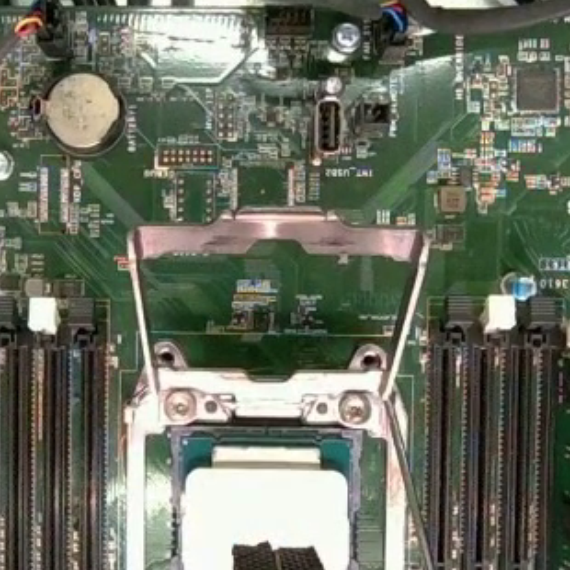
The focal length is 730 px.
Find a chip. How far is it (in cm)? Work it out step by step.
Location: (535, 85)
Endpoints: (537, 65), (537, 111)
Apparent span = 111 - 65 = 46 px
Real span ≈ 1.2 cm
Depth = focal length * real span / apparent span = 730 * 1.2 / 46 = 19.0 cm
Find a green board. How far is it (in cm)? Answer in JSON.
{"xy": [491, 153], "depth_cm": 19.7}
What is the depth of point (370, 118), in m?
0.190
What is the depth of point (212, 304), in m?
0.199
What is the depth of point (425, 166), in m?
0.197
